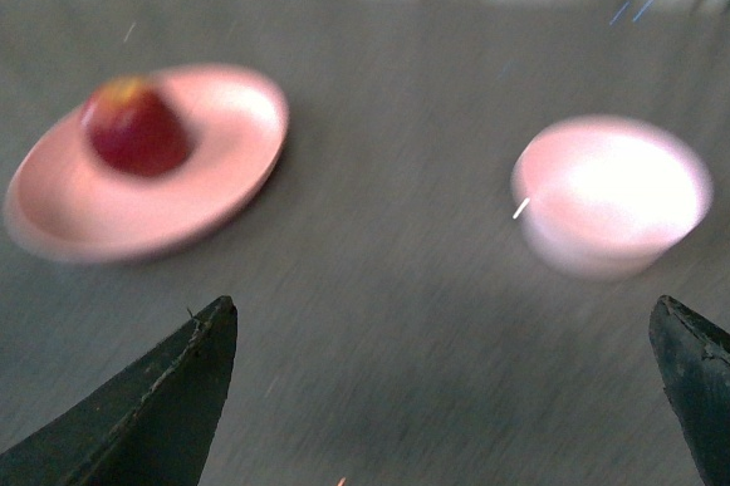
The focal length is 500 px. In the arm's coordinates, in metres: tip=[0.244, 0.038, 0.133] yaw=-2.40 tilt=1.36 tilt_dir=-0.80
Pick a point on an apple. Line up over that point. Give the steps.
Apple: at (135, 132)
Spot straight below the gripper: below the picture
Offset right in the picture ≈ -0.230 m
Offset up in the picture ≈ 0.257 m
Picture right, in the arm's axes = (cos(yaw), sin(yaw)) = (cos(-2.40), sin(-2.40)) = (-0.737, -0.675)
Picture up, in the arm's axes = (-sin(yaw), cos(yaw)) = (0.675, -0.737)
Move = offset right * picture right + offset up * picture up = -0.230 * (-0.737, -0.675) + 0.257 * (0.675, -0.737) = (0.343, -0.034) m
Target = tip + move = (0.244, 0.038) + (0.343, -0.034) = (0.587, 0.004) m
Length of the move = sqrt(0.343^2 + (-0.034)^2) = 0.345 m
Lined up to begin with (within 0.02 m)? 0.345 >= 0.02, so no
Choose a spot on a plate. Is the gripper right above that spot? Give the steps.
Plate: at (73, 210)
Spot straight below the gripper: below the picture
Offset right in the picture ≈ -0.289 m
Offset up in the picture ≈ 0.222 m
Picture right, in the arm's axes = (cos(yaw), sin(yaw)) = (cos(-2.40), sin(-2.40)) = (-0.737, -0.675)
Picture up, in the arm's axes = (-sin(yaw), cos(yaw)) = (0.675, -0.737)
Move = offset right * picture right + offset up * picture up = -0.289 * (-0.737, -0.675) + 0.222 * (0.675, -0.737) = (0.363, 0.031) m
Target = tip + move = (0.244, 0.038) + (0.363, 0.031) = (0.607, 0.069) m
Length of the move = sqrt(0.363^2 + 0.031^2) = 0.364 m
Lined up (within 0.02 m)? 0.364 >= 0.02, so no
